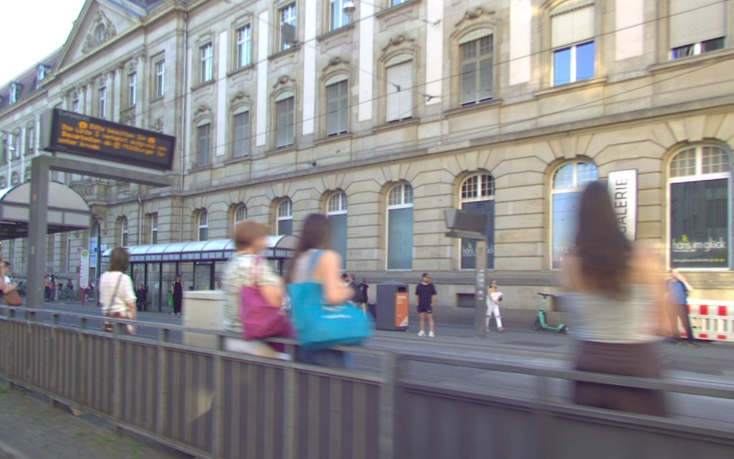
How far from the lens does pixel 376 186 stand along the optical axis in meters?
22.5

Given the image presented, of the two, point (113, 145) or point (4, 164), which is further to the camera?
point (4, 164)

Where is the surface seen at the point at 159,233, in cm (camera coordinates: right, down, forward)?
(-1223, 21, 3145)

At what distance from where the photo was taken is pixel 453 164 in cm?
2029

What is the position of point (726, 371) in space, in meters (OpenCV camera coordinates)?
(6.12, 2.37, 9.53)

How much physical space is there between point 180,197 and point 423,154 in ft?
53.9

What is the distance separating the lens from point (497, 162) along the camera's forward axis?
19.2m

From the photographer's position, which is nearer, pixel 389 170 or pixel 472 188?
pixel 472 188

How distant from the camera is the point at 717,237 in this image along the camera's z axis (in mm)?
15537

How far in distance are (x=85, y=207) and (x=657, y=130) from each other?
15.2 meters

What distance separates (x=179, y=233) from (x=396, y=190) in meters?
14.9

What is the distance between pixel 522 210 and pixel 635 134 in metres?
3.88

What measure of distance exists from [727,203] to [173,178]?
14806 millimetres

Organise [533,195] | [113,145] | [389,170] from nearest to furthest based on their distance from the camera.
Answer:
[113,145]
[533,195]
[389,170]

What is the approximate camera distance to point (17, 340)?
6.02m

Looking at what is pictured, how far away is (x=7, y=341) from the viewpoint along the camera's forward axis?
19.9 ft

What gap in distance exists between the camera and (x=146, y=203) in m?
32.5

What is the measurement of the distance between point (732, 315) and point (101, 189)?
3423cm

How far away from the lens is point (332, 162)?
2401 cm

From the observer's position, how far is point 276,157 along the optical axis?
26.4m

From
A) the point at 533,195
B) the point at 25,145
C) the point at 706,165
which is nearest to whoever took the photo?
the point at 706,165

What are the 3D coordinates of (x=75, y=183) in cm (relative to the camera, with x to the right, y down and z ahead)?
(-1951, -302, 3562)

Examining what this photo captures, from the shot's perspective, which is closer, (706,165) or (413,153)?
(706,165)
